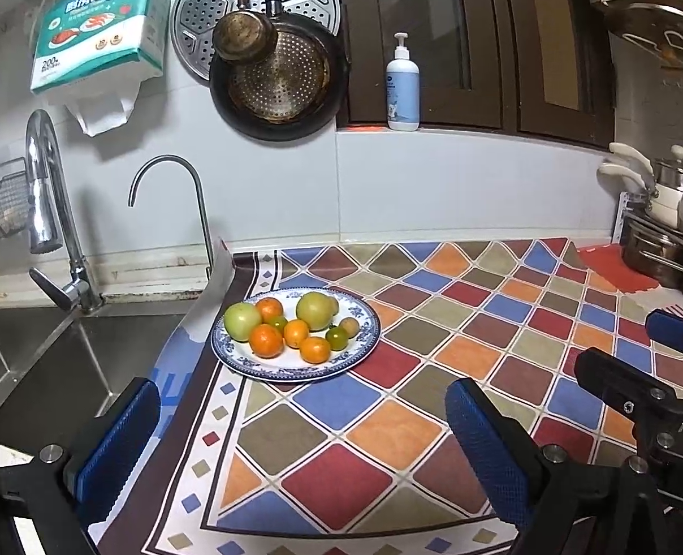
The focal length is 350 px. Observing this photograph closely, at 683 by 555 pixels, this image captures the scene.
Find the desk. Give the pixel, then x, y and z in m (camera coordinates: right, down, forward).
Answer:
[419, 349], at (0.099, 0.090, 0.423)

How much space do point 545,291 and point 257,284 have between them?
0.52m

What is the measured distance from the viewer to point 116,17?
1.106 ft

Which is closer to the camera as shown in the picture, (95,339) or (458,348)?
(458,348)

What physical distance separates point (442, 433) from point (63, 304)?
614 millimetres

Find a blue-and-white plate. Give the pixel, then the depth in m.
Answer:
(363,344), 0.416 m

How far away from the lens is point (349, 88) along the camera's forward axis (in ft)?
1.97

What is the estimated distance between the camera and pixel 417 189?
628mm

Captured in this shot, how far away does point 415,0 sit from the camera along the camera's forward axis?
0.54 m

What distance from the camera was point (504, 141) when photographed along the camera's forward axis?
60.2cm

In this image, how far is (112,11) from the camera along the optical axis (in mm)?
333

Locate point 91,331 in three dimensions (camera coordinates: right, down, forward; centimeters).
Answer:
(-43.3, 9.5, 48.7)

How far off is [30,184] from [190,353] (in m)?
0.31

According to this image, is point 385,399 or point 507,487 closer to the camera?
point 507,487

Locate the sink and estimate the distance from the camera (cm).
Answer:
(24, 366), 37.4 cm

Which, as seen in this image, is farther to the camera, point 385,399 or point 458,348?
point 458,348

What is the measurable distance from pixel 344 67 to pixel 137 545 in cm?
67.6

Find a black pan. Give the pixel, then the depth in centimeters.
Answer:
(278, 72), 47.3 centimeters

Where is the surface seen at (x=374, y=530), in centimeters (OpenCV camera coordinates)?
(3.1, 19.0, 21.1)

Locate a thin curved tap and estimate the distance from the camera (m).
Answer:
(200, 194), 0.496 m

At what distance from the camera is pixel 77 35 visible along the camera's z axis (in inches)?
13.03

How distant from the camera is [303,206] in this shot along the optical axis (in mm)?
620
